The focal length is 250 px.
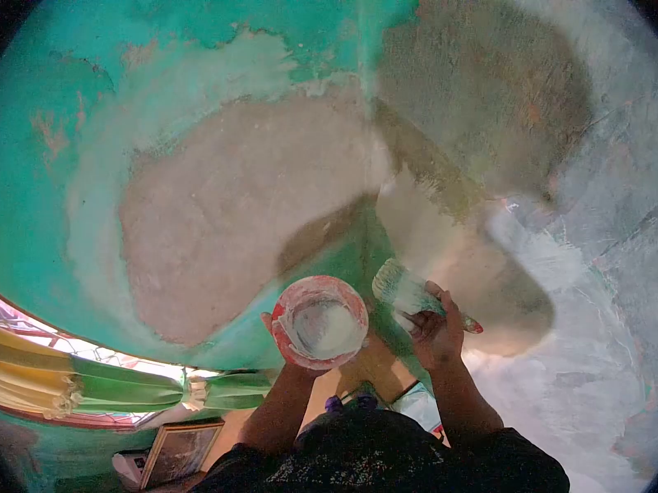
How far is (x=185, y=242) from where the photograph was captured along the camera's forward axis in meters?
0.392

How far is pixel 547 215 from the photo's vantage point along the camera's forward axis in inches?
9.71

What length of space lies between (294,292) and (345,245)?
0.449 metres

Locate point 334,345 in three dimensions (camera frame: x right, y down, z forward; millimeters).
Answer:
(9, 158, 382)

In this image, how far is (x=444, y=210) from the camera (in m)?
0.444

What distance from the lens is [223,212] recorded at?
41.4cm

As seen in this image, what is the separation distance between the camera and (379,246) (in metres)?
0.837

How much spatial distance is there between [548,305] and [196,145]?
1.993 feet

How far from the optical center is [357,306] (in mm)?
392

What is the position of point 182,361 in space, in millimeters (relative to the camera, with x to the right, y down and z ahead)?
(-490, 374, 673)

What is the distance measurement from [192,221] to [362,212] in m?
0.475

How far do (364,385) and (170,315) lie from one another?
1500 millimetres

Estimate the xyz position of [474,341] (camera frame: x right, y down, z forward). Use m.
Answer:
(0.426, 0.275, 0.613)

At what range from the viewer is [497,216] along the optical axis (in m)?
0.336

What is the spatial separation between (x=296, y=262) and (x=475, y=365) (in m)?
0.665

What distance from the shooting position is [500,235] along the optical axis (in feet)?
1.142

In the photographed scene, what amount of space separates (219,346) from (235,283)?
32.8 centimetres

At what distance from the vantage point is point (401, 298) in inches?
13.19
